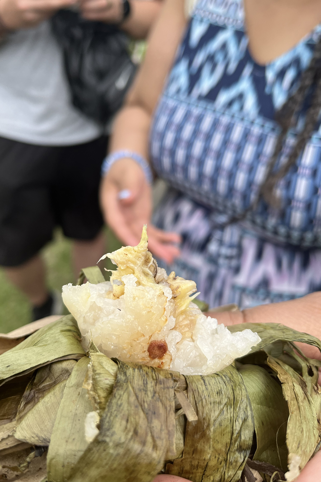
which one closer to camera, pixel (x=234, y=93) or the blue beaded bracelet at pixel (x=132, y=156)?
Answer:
The closer one is pixel (x=234, y=93).
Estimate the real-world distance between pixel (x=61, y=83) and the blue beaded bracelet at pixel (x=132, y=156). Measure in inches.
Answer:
They're about 5.6 inches apart.
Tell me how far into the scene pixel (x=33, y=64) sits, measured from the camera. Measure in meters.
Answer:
It's roughly 0.625 meters from the lens.
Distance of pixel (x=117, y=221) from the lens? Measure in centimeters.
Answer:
It's 58.9 centimeters away.
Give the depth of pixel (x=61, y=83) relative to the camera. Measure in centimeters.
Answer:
65.9 centimeters, roughly.
